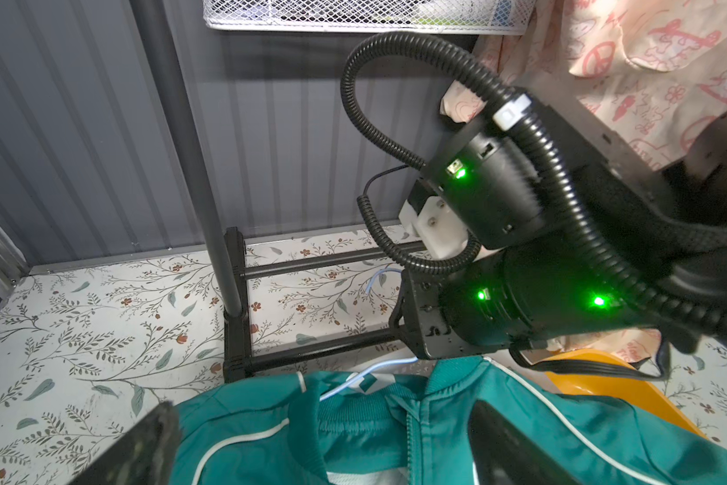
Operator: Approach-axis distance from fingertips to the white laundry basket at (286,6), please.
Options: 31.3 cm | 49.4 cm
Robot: 31.3 cm
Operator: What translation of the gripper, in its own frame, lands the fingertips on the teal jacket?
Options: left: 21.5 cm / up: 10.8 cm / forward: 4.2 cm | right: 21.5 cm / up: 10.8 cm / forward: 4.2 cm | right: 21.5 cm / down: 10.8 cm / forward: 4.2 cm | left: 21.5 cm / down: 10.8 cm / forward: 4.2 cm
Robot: right: 21.5 cm / down: 10.8 cm / forward: 4.2 cm
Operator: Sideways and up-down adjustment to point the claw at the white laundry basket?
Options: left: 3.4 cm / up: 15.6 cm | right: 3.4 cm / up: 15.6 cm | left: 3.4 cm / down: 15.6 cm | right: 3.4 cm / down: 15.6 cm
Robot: left: 3.4 cm / up: 15.6 cm
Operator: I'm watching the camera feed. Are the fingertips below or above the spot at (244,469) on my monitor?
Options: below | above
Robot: above
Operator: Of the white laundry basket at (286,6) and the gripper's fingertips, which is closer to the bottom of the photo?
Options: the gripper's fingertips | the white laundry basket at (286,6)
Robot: the gripper's fingertips
